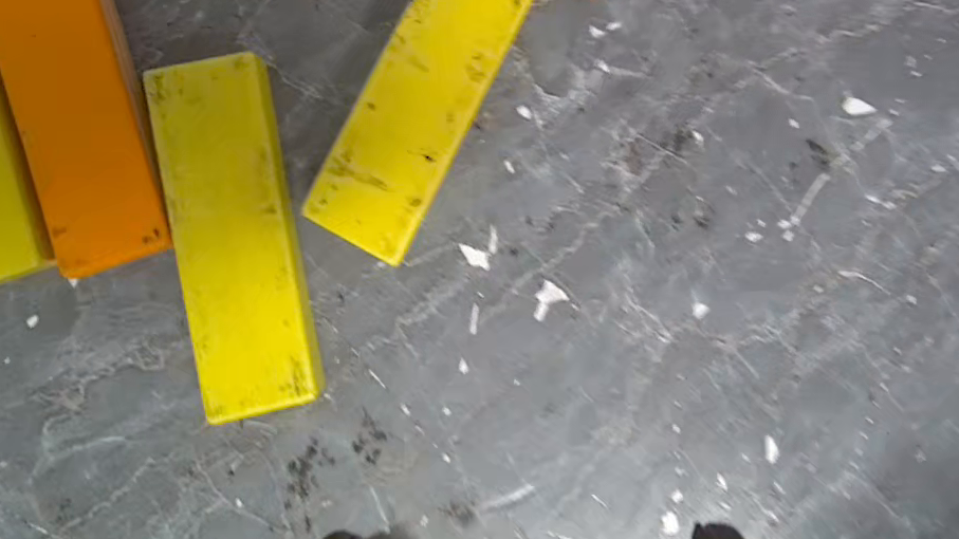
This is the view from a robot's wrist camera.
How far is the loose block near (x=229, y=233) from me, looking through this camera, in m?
approximately 0.188 m
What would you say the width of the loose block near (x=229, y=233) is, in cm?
approximately 3.2 cm
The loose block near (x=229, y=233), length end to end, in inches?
approximately 3.5 in
